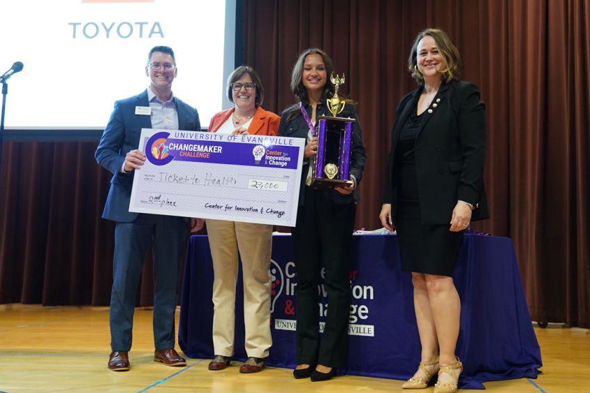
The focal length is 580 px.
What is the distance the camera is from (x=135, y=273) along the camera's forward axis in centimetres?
288

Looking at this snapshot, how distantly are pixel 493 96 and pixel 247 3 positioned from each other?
2.60 meters

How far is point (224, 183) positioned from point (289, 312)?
29.6 inches

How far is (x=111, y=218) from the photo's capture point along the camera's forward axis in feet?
9.39

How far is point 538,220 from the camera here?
4.75m

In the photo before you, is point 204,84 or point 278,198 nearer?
point 278,198

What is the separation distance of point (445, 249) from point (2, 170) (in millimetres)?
5192

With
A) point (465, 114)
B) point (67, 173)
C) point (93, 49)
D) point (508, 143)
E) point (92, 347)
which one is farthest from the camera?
point (67, 173)

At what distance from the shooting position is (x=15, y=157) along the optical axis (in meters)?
5.95

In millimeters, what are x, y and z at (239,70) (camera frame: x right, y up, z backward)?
(-274, 629, -2860)

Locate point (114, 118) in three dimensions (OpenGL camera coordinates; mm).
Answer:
(-917, 398, -2935)

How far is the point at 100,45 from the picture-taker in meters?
4.12

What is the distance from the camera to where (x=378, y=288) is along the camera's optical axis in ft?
9.02

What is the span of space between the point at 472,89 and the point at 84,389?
2026mm

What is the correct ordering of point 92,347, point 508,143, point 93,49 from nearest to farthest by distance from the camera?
1. point 92,347
2. point 93,49
3. point 508,143

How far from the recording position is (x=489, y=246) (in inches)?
106

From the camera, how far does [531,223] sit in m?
4.77

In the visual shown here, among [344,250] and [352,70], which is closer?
[344,250]

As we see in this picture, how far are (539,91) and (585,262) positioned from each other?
144cm

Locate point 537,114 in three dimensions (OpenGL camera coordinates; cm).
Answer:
(200, 68, -475)

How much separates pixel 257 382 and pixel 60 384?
83 cm

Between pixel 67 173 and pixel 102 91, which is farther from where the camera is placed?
pixel 67 173

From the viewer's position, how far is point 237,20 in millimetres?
4188
